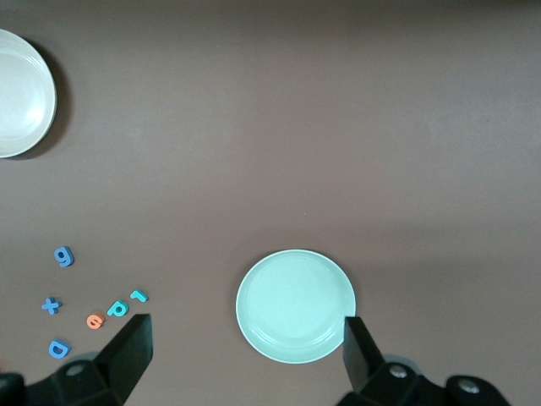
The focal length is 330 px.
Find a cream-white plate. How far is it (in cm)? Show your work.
Pixel: (21, 93)
Edge pixels: (28, 42), (28, 150)
Size in the image = 150 - 42 = 108 px
Real size ≈ 16.5 cm
Distance = focal length · real size / size in the image = 330 · 16.5 / 108 = 50.4 cm
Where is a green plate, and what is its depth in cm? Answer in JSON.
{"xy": [296, 305], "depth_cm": 56.2}
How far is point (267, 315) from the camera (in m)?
0.565
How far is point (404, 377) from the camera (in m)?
0.100
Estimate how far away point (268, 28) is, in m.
0.515
